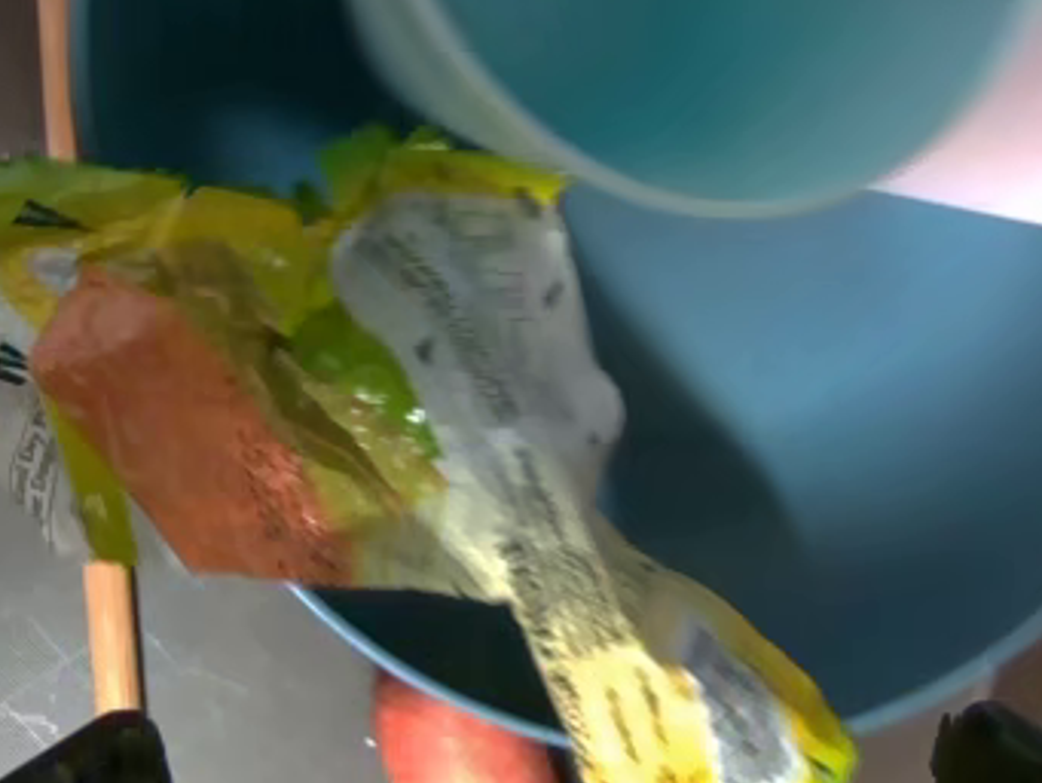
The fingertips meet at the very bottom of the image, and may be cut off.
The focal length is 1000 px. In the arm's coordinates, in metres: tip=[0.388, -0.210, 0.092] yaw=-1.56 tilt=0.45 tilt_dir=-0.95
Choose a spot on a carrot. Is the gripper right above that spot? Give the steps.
Carrot: at (469, 772)
Going straight down, the gripper lands at: (413, 571)
Gap right in the picture ≈ 0.014 m
Gap up in the picture ≈ -0.046 m
Picture right, in the arm's axes = (cos(yaw), sin(yaw)) = (cos(-1.56), sin(-1.56)) = (0.011, -1.000)
Picture up, in the arm's axes = (-sin(yaw), cos(yaw)) = (1.000, 0.011)
Move = gap right · picture right + gap up · picture up = 0.014 · (0.011, -1.000) + (-0.046) · (1.000, 0.011) = (-0.046, -0.015) m
New position = tip + move = (0.388, -0.210) + (-0.046, -0.015) = (0.342, -0.225) m
Distance to move = √((-0.046)² + (-0.015)²) = 0.048 m
Lined up (within 0.02 m)? 0.048 ≥ 0.02, so no
